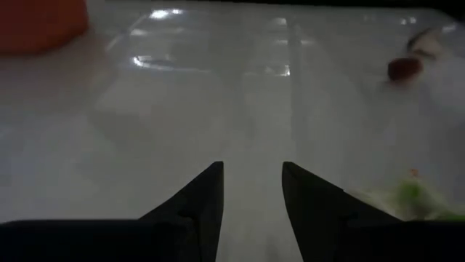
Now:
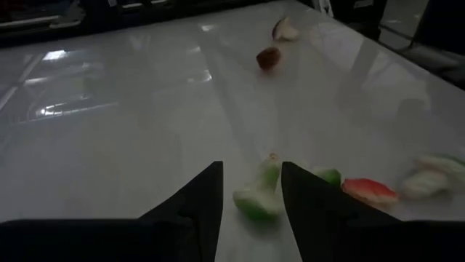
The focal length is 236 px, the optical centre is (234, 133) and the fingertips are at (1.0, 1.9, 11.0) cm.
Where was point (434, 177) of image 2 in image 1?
out of view
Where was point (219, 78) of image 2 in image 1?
[323, 77]
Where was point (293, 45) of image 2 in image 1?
[433, 61]
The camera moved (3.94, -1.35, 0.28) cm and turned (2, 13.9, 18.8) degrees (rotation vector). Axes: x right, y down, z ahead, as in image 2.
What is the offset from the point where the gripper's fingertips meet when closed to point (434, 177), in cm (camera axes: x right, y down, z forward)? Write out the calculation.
In image 1: out of view, so can't triangulate
Depth ~ 13.3 cm
Right of the camera ~ 11.5 cm
Down from the camera ~ 2.5 cm
Offset = (right, down, depth) - fingertips = (11.5, 2.5, 13.3) - (1.0, 1.9, 11.0) = (10.5, 0.6, 2.3) cm
Between the fingers? no
